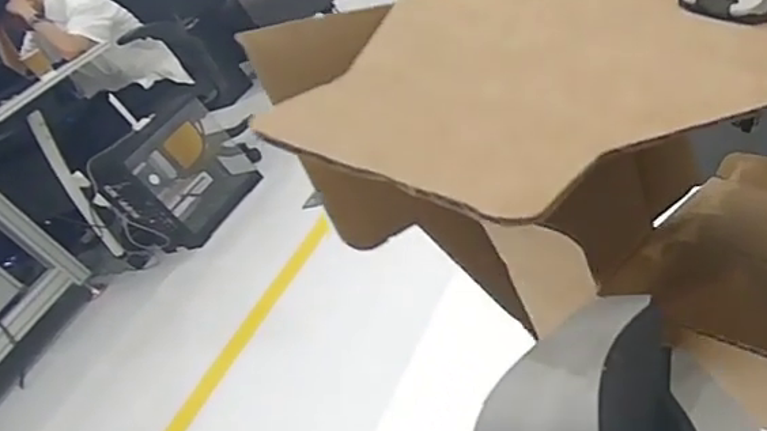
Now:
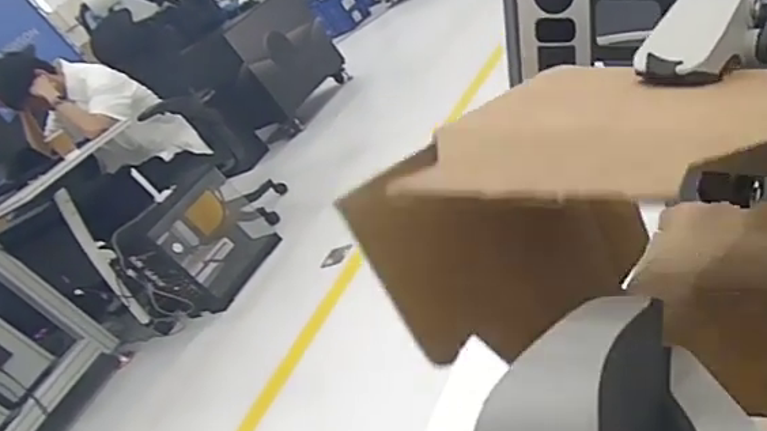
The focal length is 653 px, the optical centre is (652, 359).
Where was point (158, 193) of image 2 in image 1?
[136, 121]
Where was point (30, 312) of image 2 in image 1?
[0, 237]
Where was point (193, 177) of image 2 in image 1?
[173, 107]
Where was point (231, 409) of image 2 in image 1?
[205, 348]
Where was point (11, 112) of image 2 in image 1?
out of view
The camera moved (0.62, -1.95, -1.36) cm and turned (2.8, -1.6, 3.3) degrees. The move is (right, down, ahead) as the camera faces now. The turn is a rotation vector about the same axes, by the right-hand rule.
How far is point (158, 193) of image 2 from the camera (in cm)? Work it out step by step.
In image 1: (136, 121)
Lens distortion: too large to triangulate
Depth by eye ≈ 263.4 cm
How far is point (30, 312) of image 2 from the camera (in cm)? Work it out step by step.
In image 1: (0, 237)
Lens distortion: too large to triangulate
Depth by eye ≈ 250.5 cm
